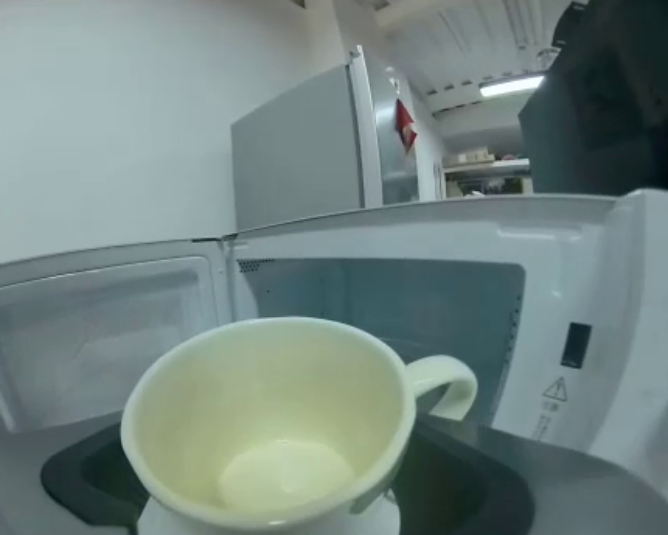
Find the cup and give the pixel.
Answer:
(271, 437)

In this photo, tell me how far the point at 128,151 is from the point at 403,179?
937 mm

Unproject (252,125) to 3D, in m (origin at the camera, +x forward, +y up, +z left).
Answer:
(0.746, 0.516, 0.265)

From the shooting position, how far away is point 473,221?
0.13 meters

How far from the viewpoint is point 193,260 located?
0.25 metres

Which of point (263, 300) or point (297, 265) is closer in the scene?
point (263, 300)

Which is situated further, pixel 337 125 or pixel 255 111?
pixel 255 111

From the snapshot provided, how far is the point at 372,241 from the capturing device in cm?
16.8

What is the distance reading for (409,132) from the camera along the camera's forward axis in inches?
28.93

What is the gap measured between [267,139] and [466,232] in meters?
0.77

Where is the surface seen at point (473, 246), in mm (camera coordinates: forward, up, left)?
(127, 13, -77)

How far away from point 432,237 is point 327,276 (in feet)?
1.03

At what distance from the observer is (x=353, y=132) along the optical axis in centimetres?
57.0

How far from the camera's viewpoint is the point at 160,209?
70.3cm

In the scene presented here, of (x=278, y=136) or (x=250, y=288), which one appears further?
(x=278, y=136)

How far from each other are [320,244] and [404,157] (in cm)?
66.7

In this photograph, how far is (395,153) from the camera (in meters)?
0.65

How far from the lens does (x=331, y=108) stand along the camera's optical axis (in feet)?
1.94
